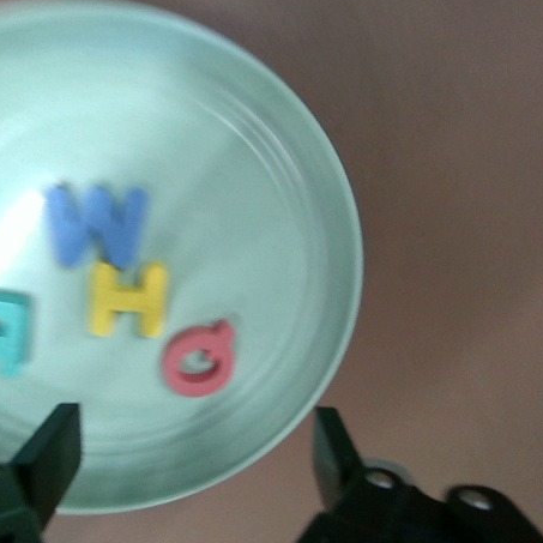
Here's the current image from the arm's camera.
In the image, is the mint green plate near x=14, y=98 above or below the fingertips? Above.
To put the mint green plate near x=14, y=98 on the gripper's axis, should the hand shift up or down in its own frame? Up.
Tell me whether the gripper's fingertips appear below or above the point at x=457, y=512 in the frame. Above.
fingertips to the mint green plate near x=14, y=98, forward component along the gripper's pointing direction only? 1.1 cm.
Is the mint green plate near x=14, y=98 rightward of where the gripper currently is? No.
